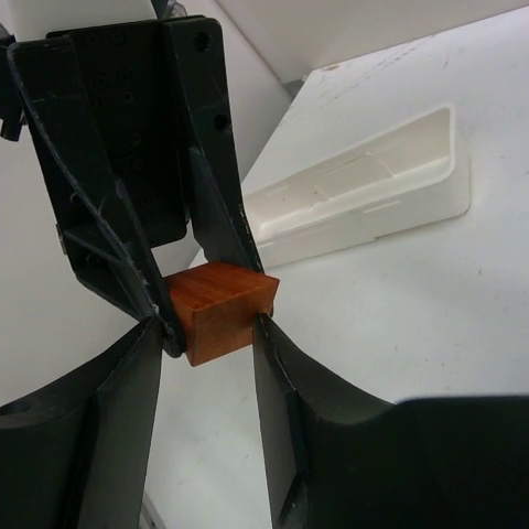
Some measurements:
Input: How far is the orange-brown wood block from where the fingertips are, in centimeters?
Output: 1.7
